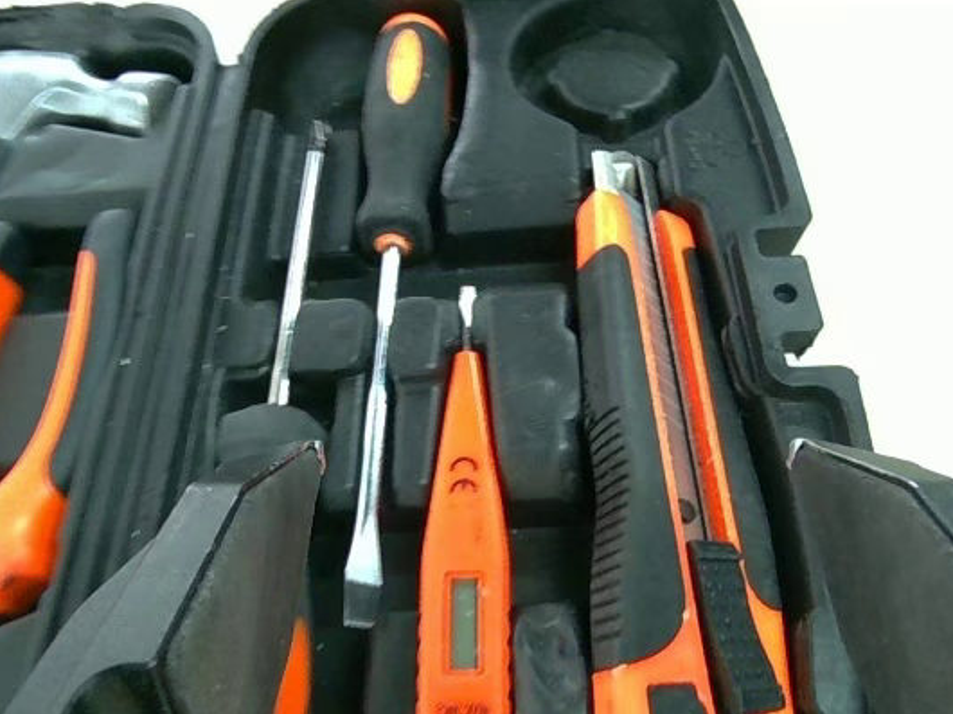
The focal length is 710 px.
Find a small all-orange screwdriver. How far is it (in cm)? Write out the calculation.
Position in the image: (464, 571)
Edges: (420, 589), (512, 592)
Apparent size = sqrt((512 - 420)^2 + (592 - 589)^2) = 92 px
Actual size: about 1.7 cm
Depth = focal length * actual size / apparent size = 710 * 1.7 / 92 = 13.1 cm
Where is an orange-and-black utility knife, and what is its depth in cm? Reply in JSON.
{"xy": [664, 481], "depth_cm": 12.9}
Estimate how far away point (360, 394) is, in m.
0.15
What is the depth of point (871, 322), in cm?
17.3
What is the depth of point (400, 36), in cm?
19.8
